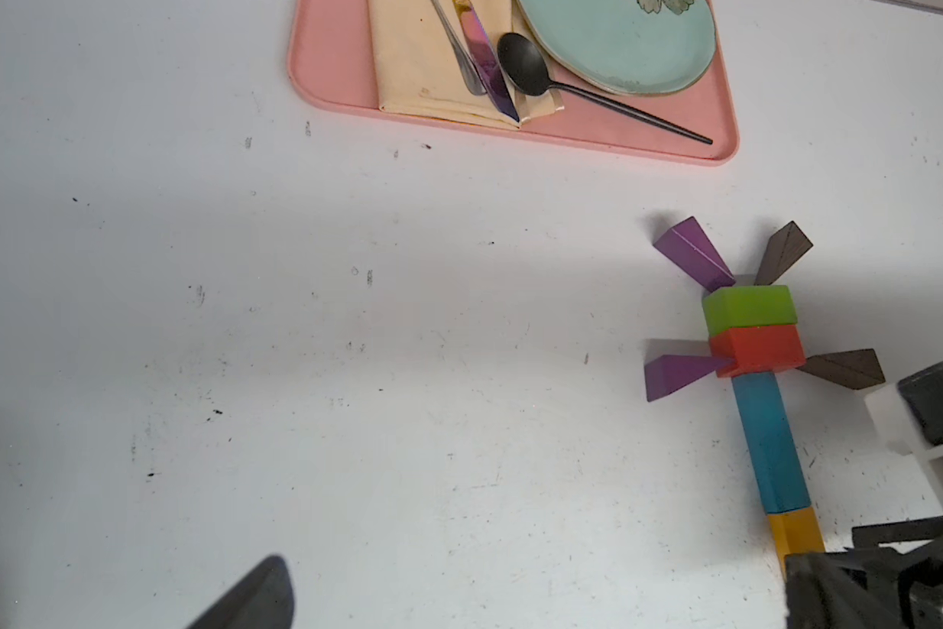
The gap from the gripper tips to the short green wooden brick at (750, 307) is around 0.335 m.
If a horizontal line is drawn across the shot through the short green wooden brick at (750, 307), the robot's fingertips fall below it.
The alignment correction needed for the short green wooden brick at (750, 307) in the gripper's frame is 0.159 m to the right and 0.101 m down.
